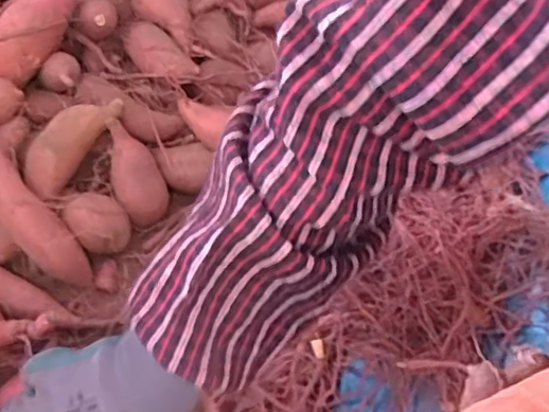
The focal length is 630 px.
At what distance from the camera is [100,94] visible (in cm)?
57.3

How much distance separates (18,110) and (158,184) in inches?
5.99

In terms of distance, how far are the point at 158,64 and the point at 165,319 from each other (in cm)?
31.9

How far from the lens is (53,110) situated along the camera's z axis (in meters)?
0.586

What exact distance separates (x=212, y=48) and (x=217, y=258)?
0.352m

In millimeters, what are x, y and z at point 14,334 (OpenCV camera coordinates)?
(-200, 98, 471)

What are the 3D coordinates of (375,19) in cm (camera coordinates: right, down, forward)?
(4.0, -7.5, 25.4)

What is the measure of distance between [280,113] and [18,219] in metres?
0.298

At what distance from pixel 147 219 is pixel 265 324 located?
0.234 meters

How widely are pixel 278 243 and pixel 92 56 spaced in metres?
0.388

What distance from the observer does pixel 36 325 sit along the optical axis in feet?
1.561

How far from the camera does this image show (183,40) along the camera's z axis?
2.051 ft

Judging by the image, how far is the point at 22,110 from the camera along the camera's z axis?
0.570m

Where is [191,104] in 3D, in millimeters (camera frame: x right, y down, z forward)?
(-79, -96, 580)

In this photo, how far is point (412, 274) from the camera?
1.562ft

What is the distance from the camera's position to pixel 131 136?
1.895 feet

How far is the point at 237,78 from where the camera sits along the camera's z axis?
61.9 centimetres

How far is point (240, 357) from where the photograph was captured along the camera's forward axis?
0.377 meters
